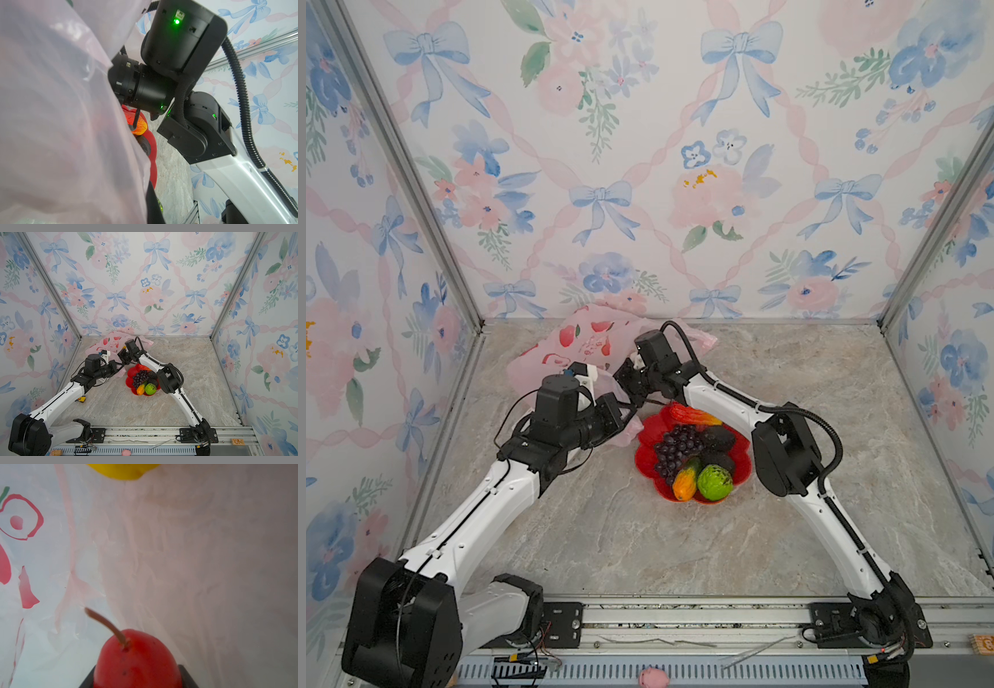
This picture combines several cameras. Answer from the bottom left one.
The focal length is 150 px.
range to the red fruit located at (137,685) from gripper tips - 0.03 m
